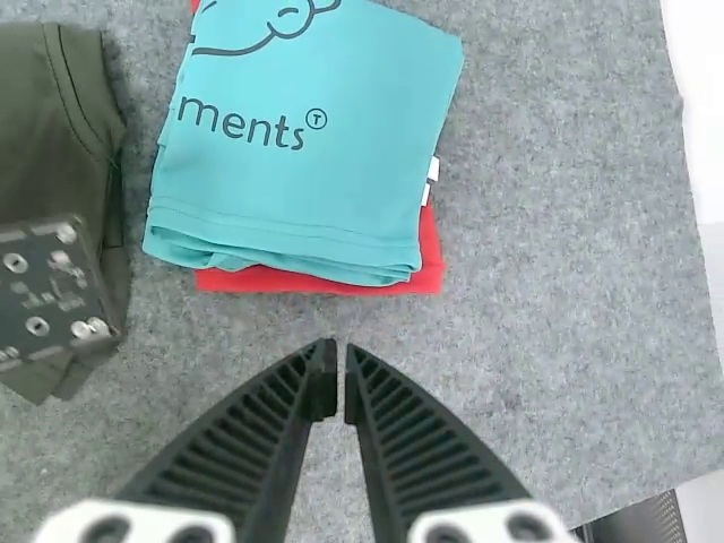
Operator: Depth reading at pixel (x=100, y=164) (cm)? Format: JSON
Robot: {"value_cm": 27.9}
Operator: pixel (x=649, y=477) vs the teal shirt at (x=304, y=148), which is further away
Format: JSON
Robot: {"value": "pixel (x=649, y=477)"}
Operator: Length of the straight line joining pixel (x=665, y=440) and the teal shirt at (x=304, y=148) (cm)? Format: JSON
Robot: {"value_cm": 35.2}
